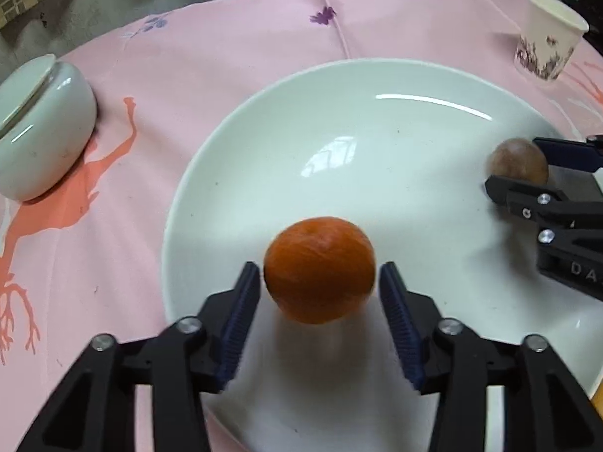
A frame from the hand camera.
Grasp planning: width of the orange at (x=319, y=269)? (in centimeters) about 4.0 cm
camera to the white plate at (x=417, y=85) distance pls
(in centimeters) about 19.9 cm
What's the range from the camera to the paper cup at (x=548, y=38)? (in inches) about 7.6 in
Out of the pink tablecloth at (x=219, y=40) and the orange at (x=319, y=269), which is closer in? the orange
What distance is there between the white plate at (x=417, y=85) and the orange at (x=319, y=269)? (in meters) about 0.160 m
